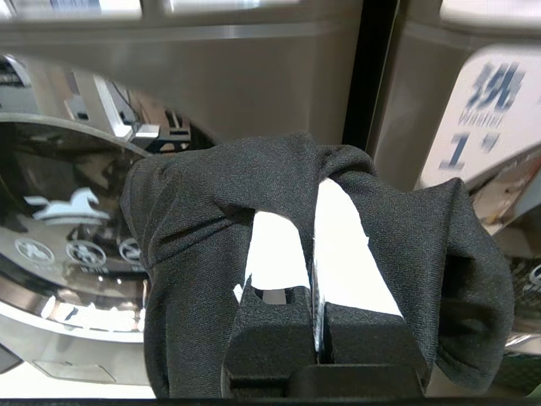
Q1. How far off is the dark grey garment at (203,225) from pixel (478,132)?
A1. roughly 29.5 cm

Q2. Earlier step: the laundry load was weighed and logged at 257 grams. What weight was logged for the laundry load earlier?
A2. 257 grams

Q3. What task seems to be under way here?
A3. Handling laundry at washing machines

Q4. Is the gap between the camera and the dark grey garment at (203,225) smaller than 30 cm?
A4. yes

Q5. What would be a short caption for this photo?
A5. Gripper holding dark cloth near washing machines

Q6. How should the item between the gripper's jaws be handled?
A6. Keep a firm grip on the fabric and lift it clear so it doesn't snag on the machines.

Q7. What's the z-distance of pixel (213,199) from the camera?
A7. roughly 13.4 cm

